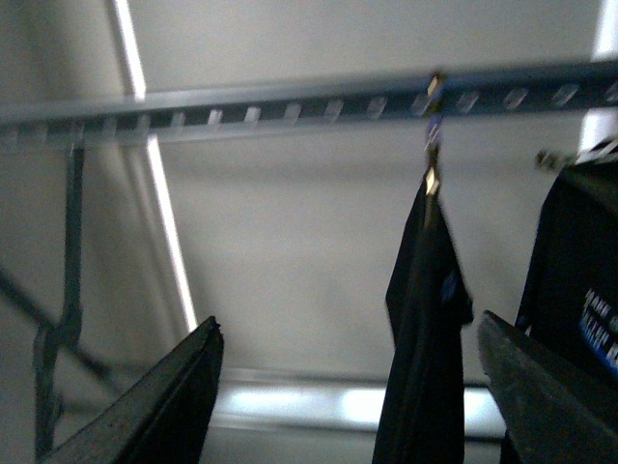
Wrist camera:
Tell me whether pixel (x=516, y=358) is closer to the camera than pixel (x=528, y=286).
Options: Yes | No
Yes
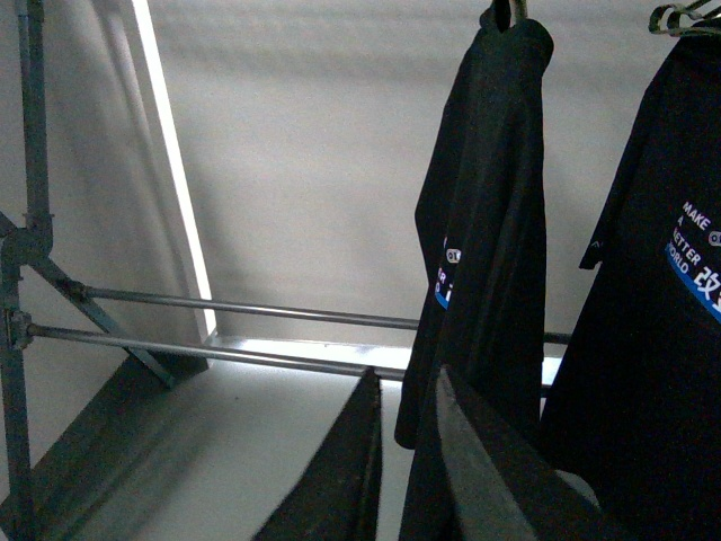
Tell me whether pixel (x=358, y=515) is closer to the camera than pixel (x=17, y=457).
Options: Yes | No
Yes
